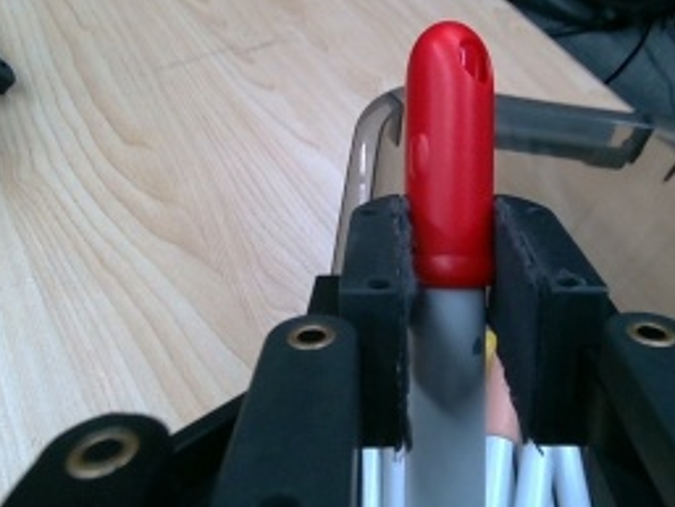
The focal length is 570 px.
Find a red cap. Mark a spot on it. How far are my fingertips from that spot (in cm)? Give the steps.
Where the fingertips would meet: pixel (446, 236), depth ≈ 11.2 cm
Red cap: pixel (450, 77), depth ≈ 10.9 cm
Ahead = object depth - fingertip depth = 10.9 - 11.2 = -0.3 cm
Right of the fingertips ≈ 0.1 cm
Down from the fingertips ≈ -3.0 cm
Total distance = √(ahead² + right² + down²) = √((-0.3)² + 0.1² + (-3.0)²) = 3.0 cm
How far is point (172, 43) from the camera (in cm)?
43.1
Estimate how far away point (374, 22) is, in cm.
48.2
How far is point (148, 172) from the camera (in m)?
0.356
